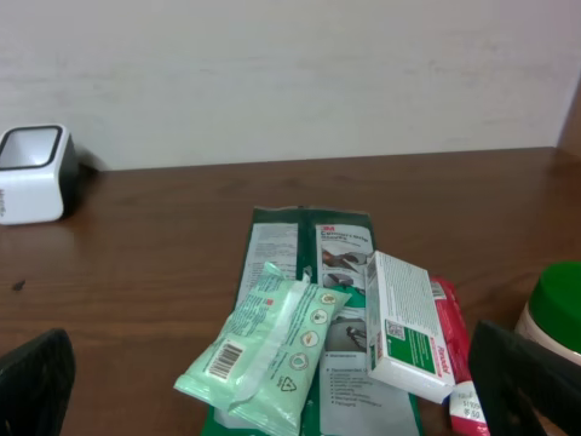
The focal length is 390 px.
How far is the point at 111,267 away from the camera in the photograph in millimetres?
386

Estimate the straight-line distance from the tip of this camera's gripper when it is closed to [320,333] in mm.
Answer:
185

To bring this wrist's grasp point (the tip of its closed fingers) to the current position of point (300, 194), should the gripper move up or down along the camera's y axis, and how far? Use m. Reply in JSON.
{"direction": "up", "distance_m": 0.066}

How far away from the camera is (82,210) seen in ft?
1.581

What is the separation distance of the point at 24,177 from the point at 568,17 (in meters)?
0.753

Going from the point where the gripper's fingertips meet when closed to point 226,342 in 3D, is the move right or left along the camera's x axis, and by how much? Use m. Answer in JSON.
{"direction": "left", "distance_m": 0.038}

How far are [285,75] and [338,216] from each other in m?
0.230

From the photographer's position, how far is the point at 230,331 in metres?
0.283

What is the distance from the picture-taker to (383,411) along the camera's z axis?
9.89 inches

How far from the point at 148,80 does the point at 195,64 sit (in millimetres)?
71

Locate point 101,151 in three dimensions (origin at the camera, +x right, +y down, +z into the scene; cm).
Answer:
(-28.9, -10.1, 58.0)

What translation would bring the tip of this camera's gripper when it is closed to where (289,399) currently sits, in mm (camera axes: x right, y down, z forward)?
(6, 75, 143)

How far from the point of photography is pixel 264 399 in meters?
0.238

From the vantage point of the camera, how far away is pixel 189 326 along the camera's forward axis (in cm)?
32.3

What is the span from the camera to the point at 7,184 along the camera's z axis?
430mm

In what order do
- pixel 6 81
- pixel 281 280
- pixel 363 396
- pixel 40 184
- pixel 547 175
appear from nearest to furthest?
pixel 363 396 < pixel 281 280 < pixel 40 184 < pixel 6 81 < pixel 547 175

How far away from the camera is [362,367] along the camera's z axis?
277 mm

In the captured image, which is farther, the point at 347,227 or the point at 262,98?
the point at 262,98

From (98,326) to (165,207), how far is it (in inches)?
7.89

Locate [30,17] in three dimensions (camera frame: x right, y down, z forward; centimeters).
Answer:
(-33.4, -25.8, 47.8)

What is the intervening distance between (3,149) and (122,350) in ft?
1.087

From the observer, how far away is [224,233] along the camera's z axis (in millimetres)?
441

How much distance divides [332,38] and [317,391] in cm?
46.4

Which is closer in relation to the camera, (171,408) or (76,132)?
(171,408)

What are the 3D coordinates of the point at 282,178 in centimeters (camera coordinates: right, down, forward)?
(-1.2, -5.6, 56.4)

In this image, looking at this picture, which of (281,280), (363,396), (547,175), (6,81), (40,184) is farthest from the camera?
(547,175)

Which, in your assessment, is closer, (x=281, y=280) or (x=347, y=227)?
(x=281, y=280)
